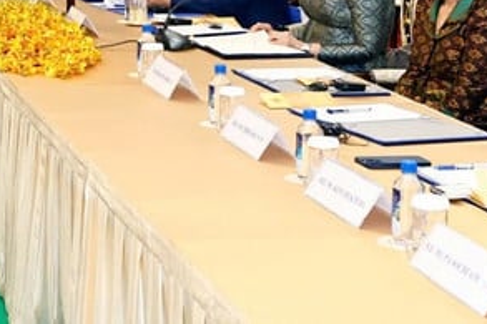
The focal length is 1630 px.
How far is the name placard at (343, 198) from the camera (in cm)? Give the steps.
Opposite edges: (311, 174), (371, 211)
True size ≈ 11.6 cm
Apparent size = √((371 − 311)² + (211 − 174)²) = 70 px
Depth = focal length × true size ÷ apparent size = 1630 × 11.6 ÷ 70 = 270.1 cm
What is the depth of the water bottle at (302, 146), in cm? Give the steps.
Opposite edges: (314, 109), (297, 177)
True size ≈ 12.7 cm
Apparent size = √((314 − 297)² + (177 − 109)²) = 70 px
Depth = focal length × true size ÷ apparent size = 1630 × 12.7 ÷ 70 = 295.7 cm
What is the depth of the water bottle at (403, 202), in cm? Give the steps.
Opposite edges: (414, 160), (394, 243)
True size ≈ 13.0 cm
Apparent size = √((414 − 394)² + (243 − 160)²) = 85 px
Depth = focal length × true size ÷ apparent size = 1630 × 13.0 ÷ 85 = 249.3 cm
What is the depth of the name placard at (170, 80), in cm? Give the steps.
Opposite edges: (147, 65), (198, 98)
True size ≈ 14.8 cm
Apparent size = √((198 − 147)² + (98 − 65)²) = 61 px
Depth = focal length × true size ÷ apparent size = 1630 × 14.8 ÷ 61 = 395.5 cm
